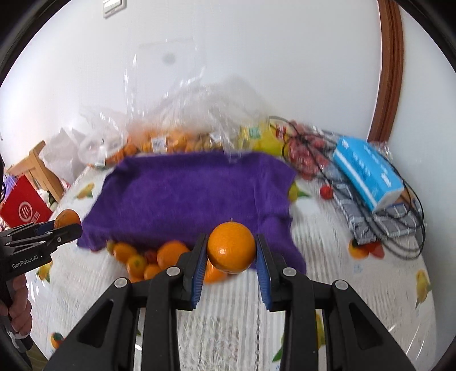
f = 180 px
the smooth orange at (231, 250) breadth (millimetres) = 30
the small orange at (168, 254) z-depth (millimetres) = 184
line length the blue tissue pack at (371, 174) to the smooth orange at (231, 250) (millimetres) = 287
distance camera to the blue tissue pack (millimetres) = 235
